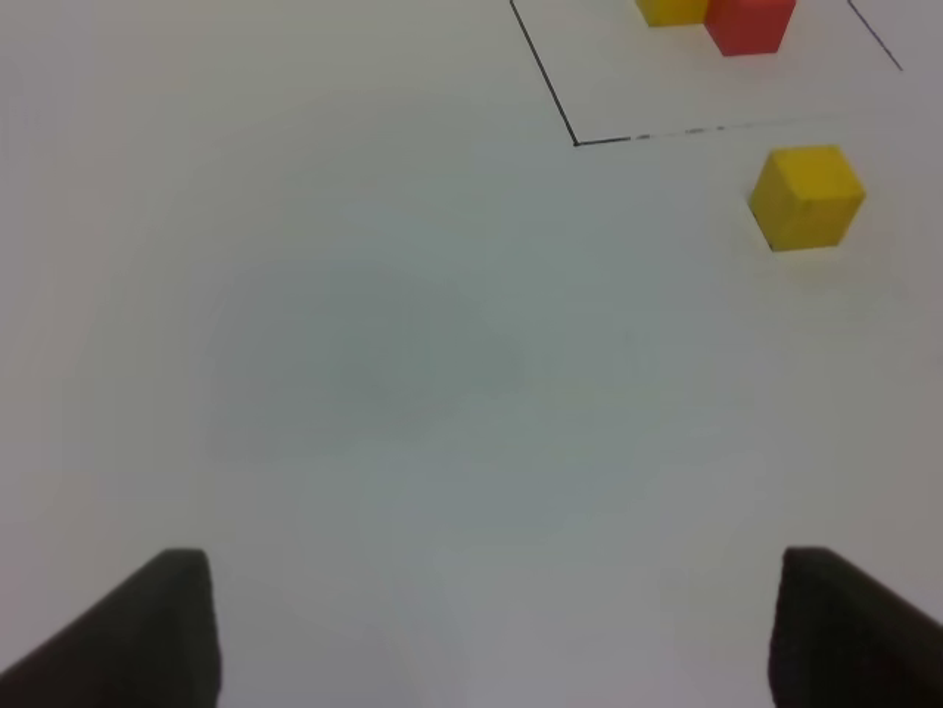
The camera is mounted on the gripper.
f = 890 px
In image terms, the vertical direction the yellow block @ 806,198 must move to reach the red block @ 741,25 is up.
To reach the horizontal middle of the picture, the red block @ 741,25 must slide left.
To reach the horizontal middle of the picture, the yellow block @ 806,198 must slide left.
